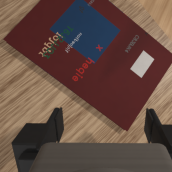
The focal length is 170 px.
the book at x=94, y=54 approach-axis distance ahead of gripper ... 0.07 m
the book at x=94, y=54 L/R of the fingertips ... Left
